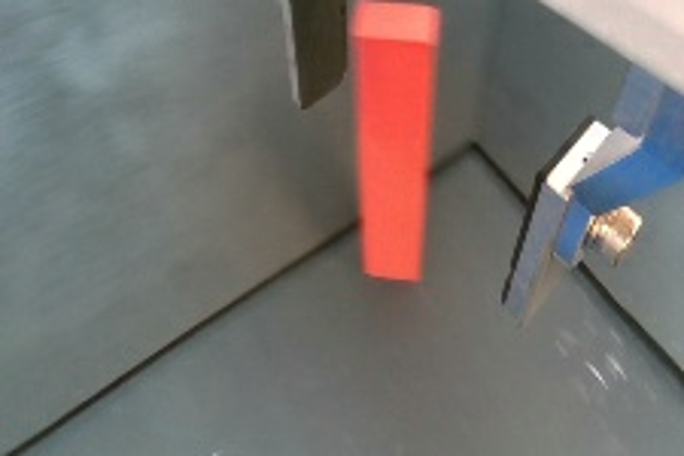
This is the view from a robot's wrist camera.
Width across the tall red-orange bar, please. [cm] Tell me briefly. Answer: Somewhere near 4.1 centimetres.
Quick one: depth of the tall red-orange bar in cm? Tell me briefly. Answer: I'd say 23.9 centimetres.
